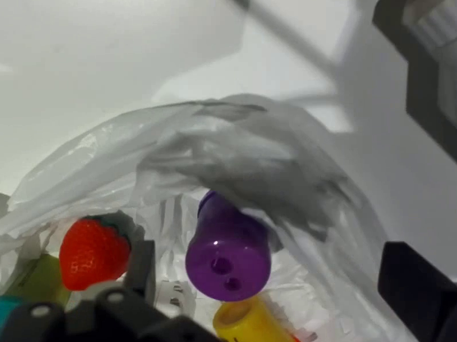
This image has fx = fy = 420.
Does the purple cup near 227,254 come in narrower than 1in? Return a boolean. False
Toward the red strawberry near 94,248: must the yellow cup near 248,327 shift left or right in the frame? Left
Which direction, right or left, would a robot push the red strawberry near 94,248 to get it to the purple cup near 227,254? Right
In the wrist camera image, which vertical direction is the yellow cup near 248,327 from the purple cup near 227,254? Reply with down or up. Down
